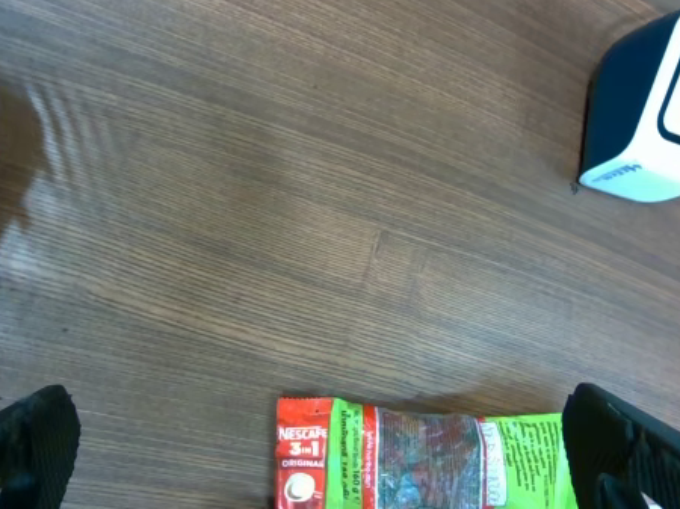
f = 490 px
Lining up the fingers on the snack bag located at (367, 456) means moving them 2.8 centimeters right and 18.6 centimeters down.
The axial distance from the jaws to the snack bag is 14.5 centimeters.
